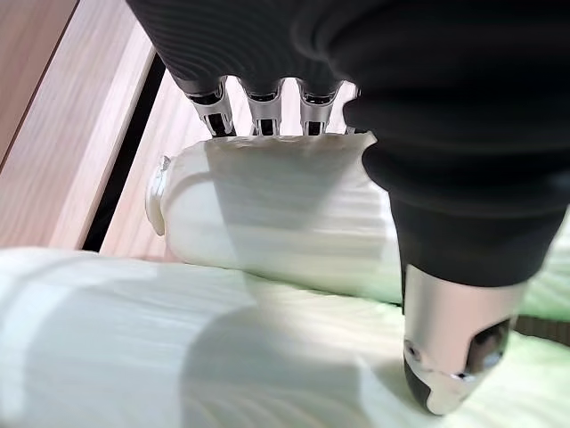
The point at [58, 175] sits 168 mm from the camera.
The point at [493, 374] is at a depth of 108 mm.
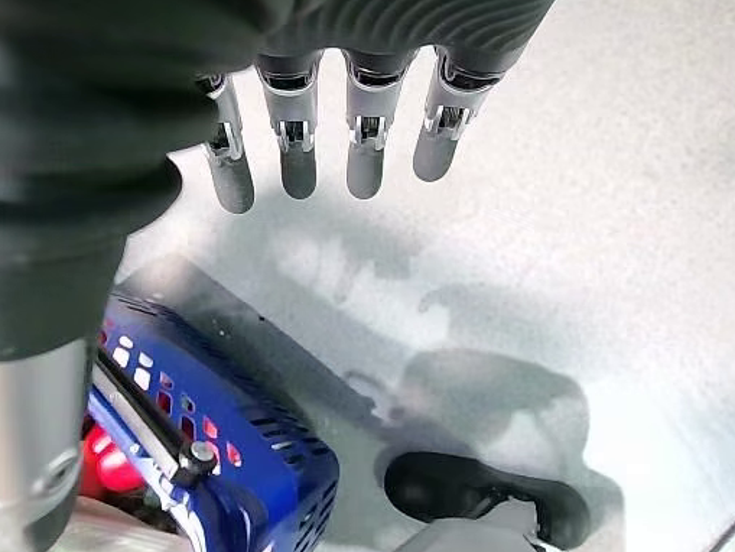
The point at [612, 107] sits 551 mm from the camera.
The point at [189, 77] is at a depth of 56 mm.
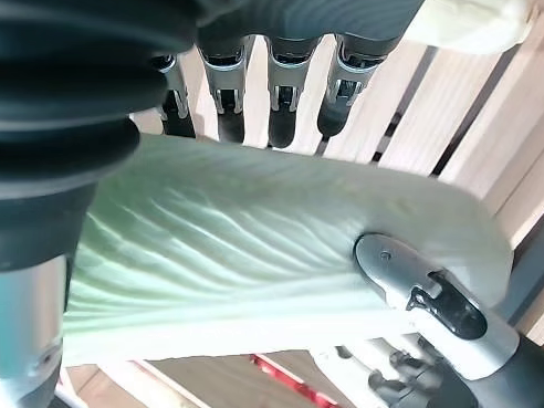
The point at [355, 119] sits 525 mm from the camera.
The point at [315, 220] is at a depth of 142 mm.
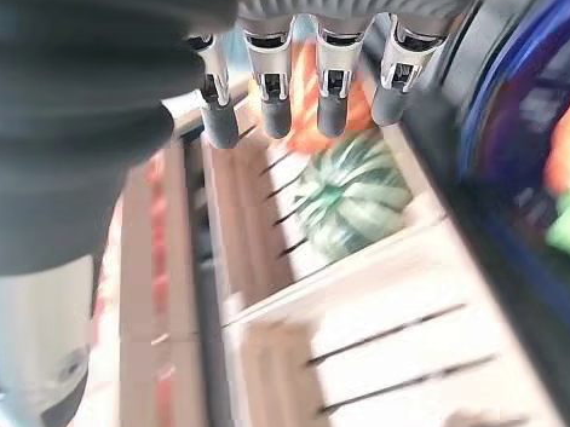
The point at [522, 240] sits 475 mm from the camera.
The point at [534, 123] is at a depth of 531 mm.
